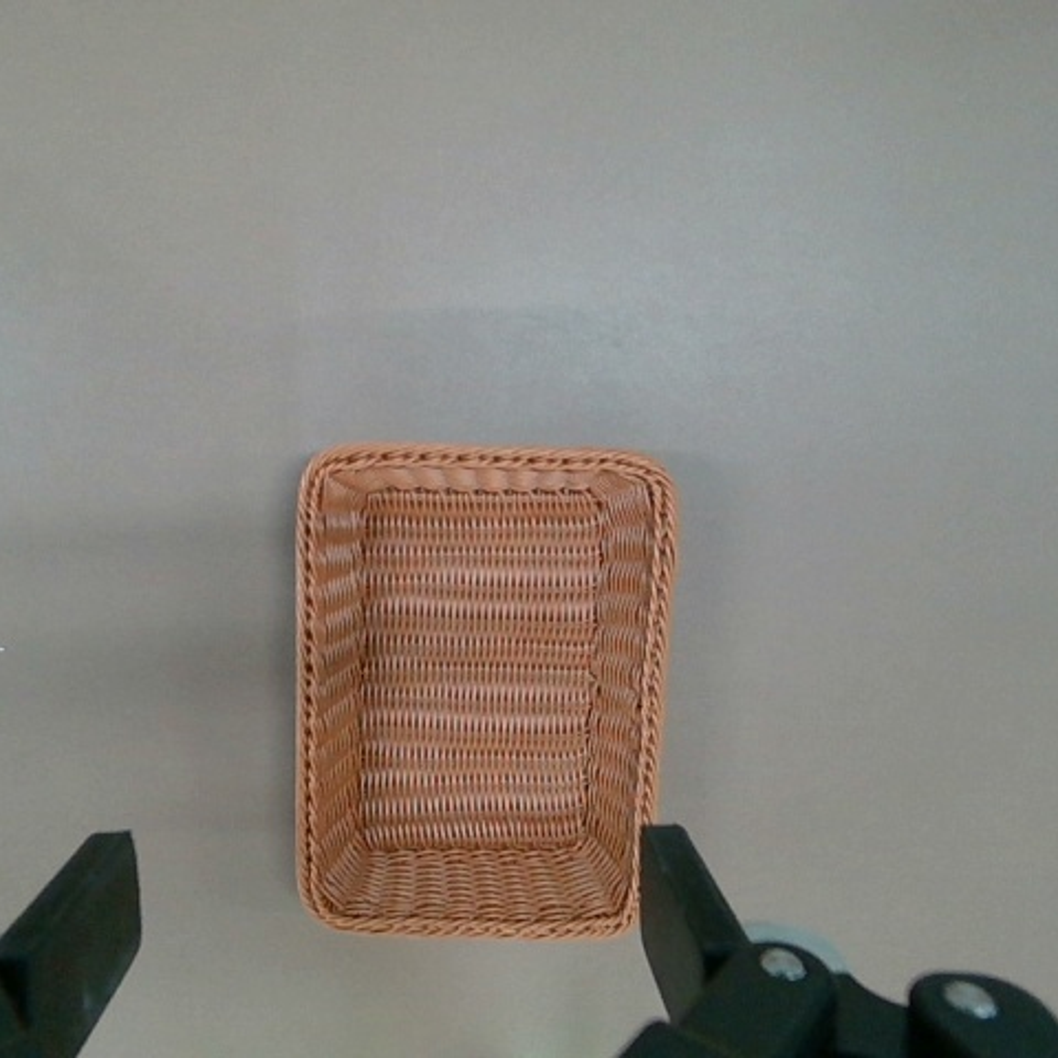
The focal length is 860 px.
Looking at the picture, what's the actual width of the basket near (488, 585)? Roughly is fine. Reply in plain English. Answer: The basket near (488, 585) has a width of 9 inches.
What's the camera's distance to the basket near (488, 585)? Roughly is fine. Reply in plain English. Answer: In this image, the depth of the basket near (488, 585) is roughly 24 inches.
